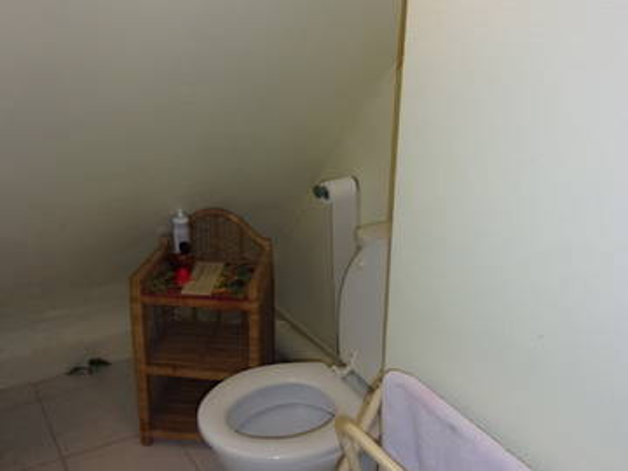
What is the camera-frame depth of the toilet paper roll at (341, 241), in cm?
202.0
